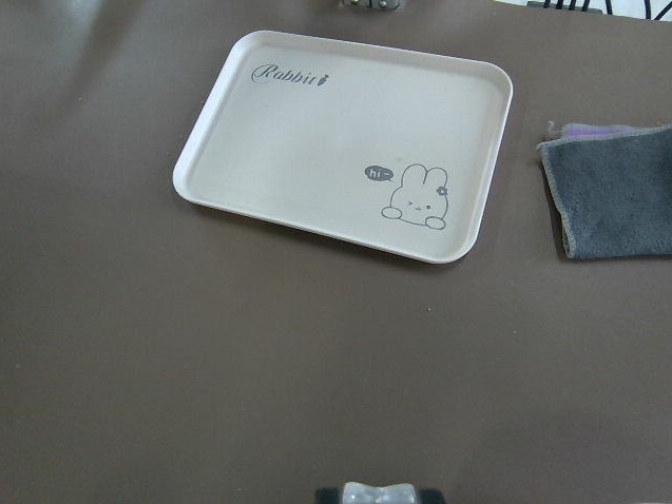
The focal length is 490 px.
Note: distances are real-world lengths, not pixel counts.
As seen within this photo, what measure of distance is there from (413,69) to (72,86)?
0.41 meters

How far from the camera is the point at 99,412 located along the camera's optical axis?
43.3 cm

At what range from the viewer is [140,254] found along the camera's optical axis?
486 mm

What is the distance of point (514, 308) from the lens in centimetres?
41.1

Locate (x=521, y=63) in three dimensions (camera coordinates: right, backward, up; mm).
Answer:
(190, -498, 193)

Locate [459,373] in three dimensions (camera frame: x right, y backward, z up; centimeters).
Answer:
(10.1, -39.9, -10.0)

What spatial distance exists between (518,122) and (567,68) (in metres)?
0.08

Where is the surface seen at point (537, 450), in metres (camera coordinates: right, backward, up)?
(0.153, -0.370, -0.151)

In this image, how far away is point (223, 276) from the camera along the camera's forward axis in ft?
1.52

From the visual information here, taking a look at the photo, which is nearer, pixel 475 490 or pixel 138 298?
pixel 475 490

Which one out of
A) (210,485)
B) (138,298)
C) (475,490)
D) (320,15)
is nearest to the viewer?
(475,490)

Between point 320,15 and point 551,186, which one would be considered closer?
point 551,186

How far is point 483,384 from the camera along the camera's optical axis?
0.39m

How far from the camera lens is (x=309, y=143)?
501 millimetres

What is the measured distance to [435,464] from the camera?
14.86 inches

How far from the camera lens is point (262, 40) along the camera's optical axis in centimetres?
55.7

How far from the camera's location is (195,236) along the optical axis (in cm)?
48.4

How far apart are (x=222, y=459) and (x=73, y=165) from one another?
36.1cm

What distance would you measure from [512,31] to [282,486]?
49.6 centimetres

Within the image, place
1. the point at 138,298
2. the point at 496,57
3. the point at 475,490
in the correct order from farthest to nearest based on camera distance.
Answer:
the point at 496,57 > the point at 138,298 > the point at 475,490

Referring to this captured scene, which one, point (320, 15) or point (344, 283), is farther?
point (320, 15)

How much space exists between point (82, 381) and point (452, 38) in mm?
504

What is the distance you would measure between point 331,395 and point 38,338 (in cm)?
29.2
